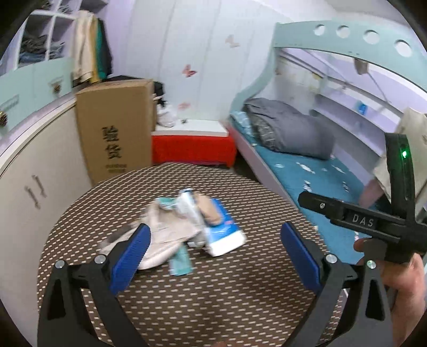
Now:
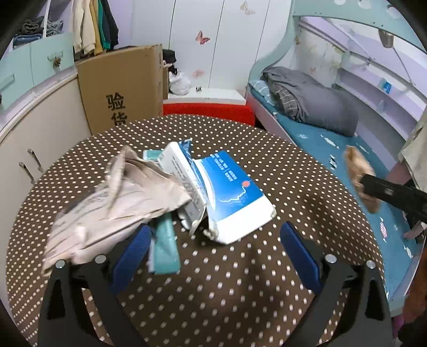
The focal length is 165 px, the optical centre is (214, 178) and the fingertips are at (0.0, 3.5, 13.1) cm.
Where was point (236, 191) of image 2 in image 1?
[222, 226]
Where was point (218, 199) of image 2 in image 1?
[211, 231]
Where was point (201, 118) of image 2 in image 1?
[190, 166]
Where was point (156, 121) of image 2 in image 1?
[154, 169]
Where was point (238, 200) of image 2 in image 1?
[223, 232]
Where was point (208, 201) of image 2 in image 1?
[205, 233]
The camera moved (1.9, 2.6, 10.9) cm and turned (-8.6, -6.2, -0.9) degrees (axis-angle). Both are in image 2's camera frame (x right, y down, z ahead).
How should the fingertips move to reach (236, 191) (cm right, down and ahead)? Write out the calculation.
In image 1: (222, 226)
Lens distortion: small
Without the rotation = (222, 226) rotated by (8.6, 6.2, 0.9) degrees = (239, 201)
Shift in y = 201 - 191 = 10 px
Pixels from centre = 201 - 178 = 23 px
Depth = (focal length * move down - pixels from centre * move ahead) / shift = (165 * 2.6 - 23 * 10.9) / 10 = (429 - 250.7) / 10 = 178.3 / 10 = 17.8 cm
Right of the camera = (x - centre x) * depth / focal length = (236 - 214) * 17.8 / 165 = 2.4 cm
Down from the camera = (y - centre y) * depth / focal length = (191 - 178) * 17.8 / 165 = 1.4 cm
From the fingertips = (right, down, depth) - fingertips = (2.4, 1.4, 17.8) - (0.0, 3.5, 13.1) = (2.4, -2.1, 4.7) cm
Between the fingers? no
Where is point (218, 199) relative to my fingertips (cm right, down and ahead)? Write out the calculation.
In image 1: (211, 231)
Lens distortion: small
Without the rotation = (211, 231) rotated by (8.6, 6.2, 0.9) degrees = (228, 205)
Shift in x = 228 - 218 = 10 px
Pixels from centre = 228 - 214 = 14 px
Depth = (focal length * move right - pixels from centre * move ahead) / shift = (165 * 1.9 - 14 * 10.9) / 10 = (313.5 - 152.6) / 10 = 160.9 / 10 = 16.1 cm
Right of the camera = (x - centre x) * depth / focal length = (218 - 214) * 16.1 / 165 = 0.4 cm
Down from the camera = (y - centre y) * depth / focal length = (199 - 178) * 16.1 / 165 = 2.0 cm
From the fingertips = (right, down, depth) - fingertips = (0.4, 2.0, 16.1) - (0.0, 3.5, 13.1) = (0.4, -1.5, 3.0) cm
Between the fingers? no
